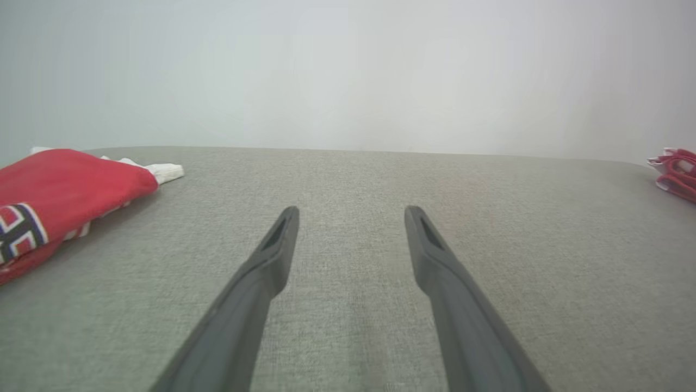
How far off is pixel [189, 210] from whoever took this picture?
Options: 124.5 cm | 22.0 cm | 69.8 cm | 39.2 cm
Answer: 22.0 cm
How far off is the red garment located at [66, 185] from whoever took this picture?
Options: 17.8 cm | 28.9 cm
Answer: 17.8 cm
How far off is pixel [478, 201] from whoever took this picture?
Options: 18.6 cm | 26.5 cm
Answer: 26.5 cm
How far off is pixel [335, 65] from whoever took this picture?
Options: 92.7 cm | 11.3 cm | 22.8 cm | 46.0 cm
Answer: 46.0 cm
